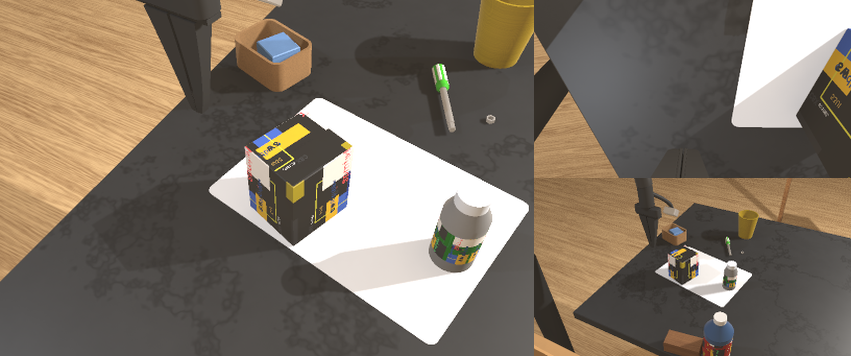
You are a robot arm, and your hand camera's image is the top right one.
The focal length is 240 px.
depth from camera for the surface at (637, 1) 14.6 centimeters
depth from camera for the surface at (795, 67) 17.1 centimeters
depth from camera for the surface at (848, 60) 14.9 centimeters
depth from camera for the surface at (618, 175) 23.7 centimeters
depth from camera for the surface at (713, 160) 22.8 centimeters
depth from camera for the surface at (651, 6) 14.8 centimeters
